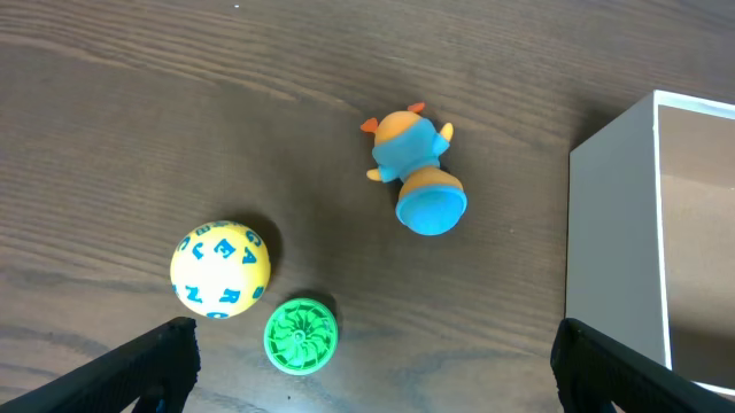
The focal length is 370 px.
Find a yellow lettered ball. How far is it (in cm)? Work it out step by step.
Location: (221, 263)
Edges: (185, 304), (255, 233)
Size in the image = √((255 − 185)² + (304 − 233)²) = 100 px
True size ≈ 6.2 cm
Depth = focal length × true size / size in the image = 370 × 6.2 / 100 = 22.9 cm
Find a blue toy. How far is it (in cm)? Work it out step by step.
Location: (409, 148)
Edges: (402, 111), (426, 234)
Size in the image = √((426 − 402)² + (234 − 111)²) = 125 px
True size ≈ 9.8 cm
Depth = focal length × true size / size in the image = 370 × 9.8 / 125 = 29.0 cm
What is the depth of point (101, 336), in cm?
27.3
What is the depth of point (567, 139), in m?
0.352
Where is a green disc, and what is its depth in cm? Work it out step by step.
Location: (300, 337)
Edges: (300, 298), (300, 374)
Size in the image = 374 − 298 = 76 px
True size ≈ 5.1 cm
Depth = focal length × true size / size in the image = 370 × 5.1 / 76 = 24.8 cm
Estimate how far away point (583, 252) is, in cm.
29.5
